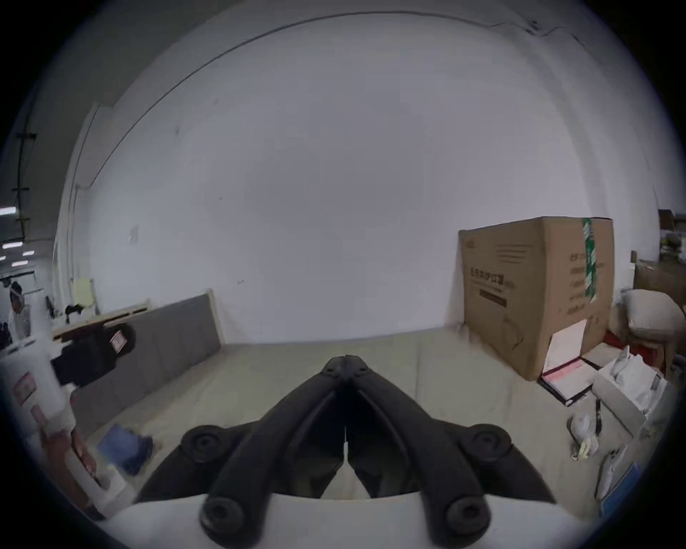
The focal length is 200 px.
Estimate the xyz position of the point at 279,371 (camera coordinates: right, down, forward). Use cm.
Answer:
(-27.7, 42.2, 79.6)

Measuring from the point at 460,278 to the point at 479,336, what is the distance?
33.2cm

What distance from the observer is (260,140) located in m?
1.021

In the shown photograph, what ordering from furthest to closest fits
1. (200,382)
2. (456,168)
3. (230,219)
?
(230,219) > (456,168) > (200,382)

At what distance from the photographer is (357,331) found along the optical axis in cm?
107.7

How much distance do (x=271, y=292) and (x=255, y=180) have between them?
0.675m

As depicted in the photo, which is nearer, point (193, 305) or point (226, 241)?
point (193, 305)

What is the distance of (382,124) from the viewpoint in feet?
3.012

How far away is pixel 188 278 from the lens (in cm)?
119.9

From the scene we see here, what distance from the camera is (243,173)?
106.2 centimetres

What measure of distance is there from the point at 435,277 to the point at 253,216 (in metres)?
1.072

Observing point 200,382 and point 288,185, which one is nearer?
point 200,382

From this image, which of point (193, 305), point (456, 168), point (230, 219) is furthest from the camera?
point (230, 219)

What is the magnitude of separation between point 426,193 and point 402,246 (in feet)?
1.030

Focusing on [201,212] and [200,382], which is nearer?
[200,382]

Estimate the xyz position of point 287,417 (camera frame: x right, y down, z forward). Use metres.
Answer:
(-0.020, 0.051, 0.060)

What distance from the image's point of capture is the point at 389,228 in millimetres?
999

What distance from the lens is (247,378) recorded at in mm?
743

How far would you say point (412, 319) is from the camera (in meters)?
1.033

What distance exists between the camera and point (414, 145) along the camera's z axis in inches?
35.95

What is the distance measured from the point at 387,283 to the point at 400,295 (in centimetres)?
9.2

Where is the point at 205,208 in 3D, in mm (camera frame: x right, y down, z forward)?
(-928, -445, 1124)

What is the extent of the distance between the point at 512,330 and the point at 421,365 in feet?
1.202
